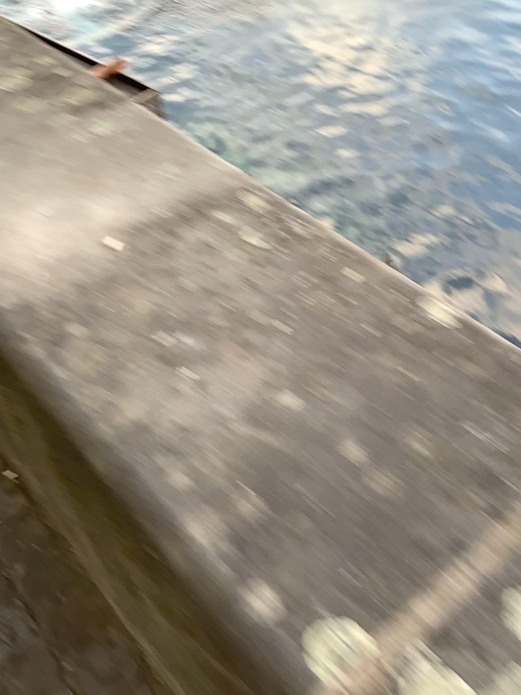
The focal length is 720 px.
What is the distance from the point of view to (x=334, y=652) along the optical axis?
568 millimetres

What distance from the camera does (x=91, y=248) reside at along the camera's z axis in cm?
96

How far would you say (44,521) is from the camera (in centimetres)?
146

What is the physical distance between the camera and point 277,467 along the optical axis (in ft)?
2.28

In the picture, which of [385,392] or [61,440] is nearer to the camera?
[385,392]

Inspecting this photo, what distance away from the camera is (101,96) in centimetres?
127

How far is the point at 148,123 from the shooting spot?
116 centimetres

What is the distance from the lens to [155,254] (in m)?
0.94

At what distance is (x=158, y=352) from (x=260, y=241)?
23 centimetres

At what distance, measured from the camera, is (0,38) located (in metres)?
1.49

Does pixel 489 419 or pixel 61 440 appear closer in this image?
pixel 489 419

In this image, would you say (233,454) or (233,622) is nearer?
(233,622)

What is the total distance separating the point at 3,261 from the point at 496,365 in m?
0.63

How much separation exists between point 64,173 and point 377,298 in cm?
54

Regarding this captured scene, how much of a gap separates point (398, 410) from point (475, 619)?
0.22m

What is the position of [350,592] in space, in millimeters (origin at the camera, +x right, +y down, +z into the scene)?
(76, 205, 604)

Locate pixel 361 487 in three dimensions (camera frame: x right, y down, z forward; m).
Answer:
(0.09, 0.13, 0.67)

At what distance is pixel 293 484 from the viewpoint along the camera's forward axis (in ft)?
2.23

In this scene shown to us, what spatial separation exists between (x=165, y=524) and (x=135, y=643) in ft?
2.29

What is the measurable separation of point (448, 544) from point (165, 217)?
589mm

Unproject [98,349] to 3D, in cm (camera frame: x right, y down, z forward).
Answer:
(-19, 0, 82)

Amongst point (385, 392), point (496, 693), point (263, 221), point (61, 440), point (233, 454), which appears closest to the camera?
point (496, 693)

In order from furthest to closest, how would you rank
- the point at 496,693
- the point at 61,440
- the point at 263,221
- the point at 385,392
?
the point at 263,221 → the point at 61,440 → the point at 385,392 → the point at 496,693
